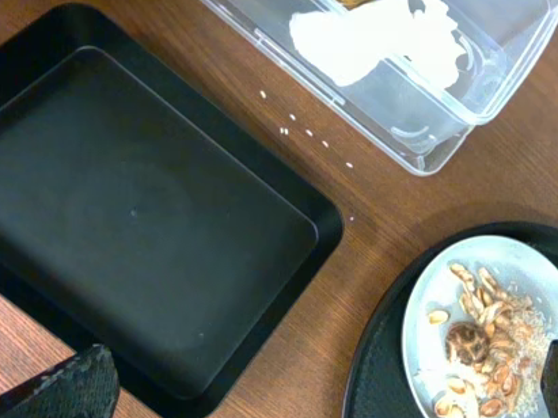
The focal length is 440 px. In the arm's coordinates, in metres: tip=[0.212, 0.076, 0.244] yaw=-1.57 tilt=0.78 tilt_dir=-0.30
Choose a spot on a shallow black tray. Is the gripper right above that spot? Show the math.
Shallow black tray: pixel (93, 189)
Where the gripper would land: (234, 343)
Gap right in the image ≈ -0.113 m
Gap up in the image ≈ 0.110 m
Image right, in the arm's axes = (cos(yaw), sin(yaw)) = (cos(-1.57), sin(-1.57)) = (0.001, -1.000)
Image up, in the arm's axes = (-sin(yaw), cos(yaw)) = (1.000, 0.001)
Move = gap right × image right + gap up × image up = -0.113 × (0.001, -1.000) + 0.110 × (1.000, 0.001) = (0.110, 0.113) m
Goal = tip + move = (0.212, 0.076) + (0.110, 0.113) = (0.322, 0.189) m
Length of the move = √(0.110² + 0.113²) = 0.158 m
Lined up (within 0.02 m)? 0.158 ≥ 0.02, so no
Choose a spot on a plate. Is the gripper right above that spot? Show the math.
Plate: pixel (524, 270)
Where the gripper would land: (234, 343)
Gap right in the image ≈ 0.256 m
Gap up in the image ≈ 0.066 m
Image right, in the arm's axes = (cos(yaw), sin(yaw)) = (cos(-1.57), sin(-1.57)) = (0.001, -1.000)
Image up, in the arm's axes = (-sin(yaw), cos(yaw)) = (1.000, 0.001)
Move = gap right × image right + gap up × image up = 0.256 × (0.001, -1.000) + 0.066 × (1.000, 0.001) = (0.066, -0.256) m
Goal = tip + move = (0.212, 0.076) + (0.066, -0.256) = (0.278, -0.180) m
Length of the move = √(0.066² + (-0.256)²) = 0.264 m
Lined up (within 0.02 m)? 0.264 ≥ 0.02, so no
